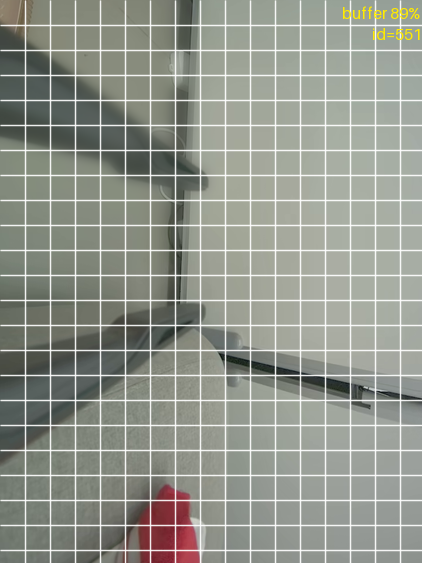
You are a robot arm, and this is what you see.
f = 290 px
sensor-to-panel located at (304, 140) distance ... 56.8 centimetres
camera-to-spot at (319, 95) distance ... 54.5 centimetres
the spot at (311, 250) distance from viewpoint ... 57.7 centimetres
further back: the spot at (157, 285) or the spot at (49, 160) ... the spot at (157, 285)
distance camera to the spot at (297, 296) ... 59.9 centimetres
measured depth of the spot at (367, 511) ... 54.5 centimetres
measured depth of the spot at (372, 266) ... 52.1 centimetres
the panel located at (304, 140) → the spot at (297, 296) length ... 32.7 centimetres
